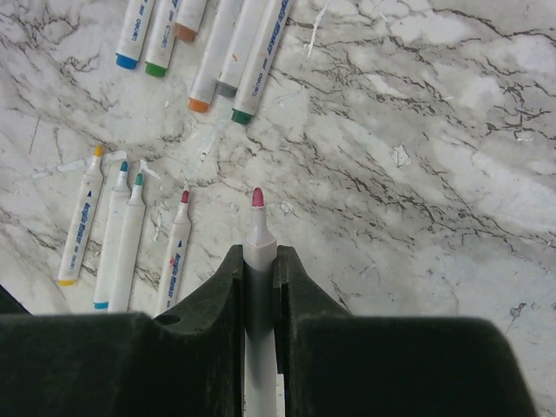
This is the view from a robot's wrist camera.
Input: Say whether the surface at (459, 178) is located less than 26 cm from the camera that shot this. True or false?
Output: True
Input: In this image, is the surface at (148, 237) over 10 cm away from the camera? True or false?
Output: True
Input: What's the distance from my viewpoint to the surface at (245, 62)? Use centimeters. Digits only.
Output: 18.4
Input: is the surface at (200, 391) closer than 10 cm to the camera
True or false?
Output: True
